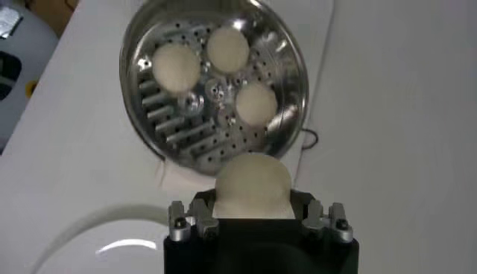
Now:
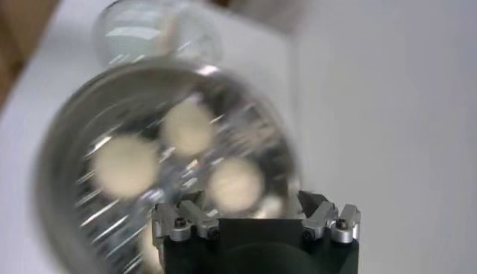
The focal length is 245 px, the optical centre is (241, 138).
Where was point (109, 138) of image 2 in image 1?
[166, 42]
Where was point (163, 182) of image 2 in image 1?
[200, 89]
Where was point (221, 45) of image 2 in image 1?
out of view
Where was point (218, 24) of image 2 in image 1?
out of view
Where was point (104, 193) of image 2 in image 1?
[157, 86]
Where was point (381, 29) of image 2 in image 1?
out of view
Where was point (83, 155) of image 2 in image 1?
[144, 53]
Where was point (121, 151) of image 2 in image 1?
[174, 56]
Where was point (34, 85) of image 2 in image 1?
out of view
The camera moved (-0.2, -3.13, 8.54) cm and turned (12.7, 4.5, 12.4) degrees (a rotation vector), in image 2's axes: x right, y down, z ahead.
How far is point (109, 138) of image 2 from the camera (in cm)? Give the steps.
In image 1: (166, 42)
Lens distortion: small
Without the rotation = (166, 42) rotated by (-12.7, -4.5, -12.4) degrees = (136, 118)
Shift in x = 136 - 109 = 27 px
Pixels from centre = 136 - 241 = -105 px
Depth = (focal length · move right - pixels from centre · move ahead) / shift = (245 · (-0.2) - (-105) · 8.54) / 27 = (-49 - (-896.7)) / 27 = 847.7 / 27 = 31.4 cm
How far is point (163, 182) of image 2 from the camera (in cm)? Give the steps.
In image 1: (200, 89)
Lens distortion: small
Without the rotation = (200, 89) rotated by (-12.7, -4.5, -12.4) degrees = (177, 155)
Shift in y = 155 - 182 = -27 px
Pixels from centre = 155 - 138 = 17 px
Depth = (focal length · move down - pixels from centre · move ahead) / shift = (245 · (-3.13) - 17 · 8.54) / (-27) = (-766.85 - 145.18) / (-27) = -912.03 / (-27) = 33.8 cm
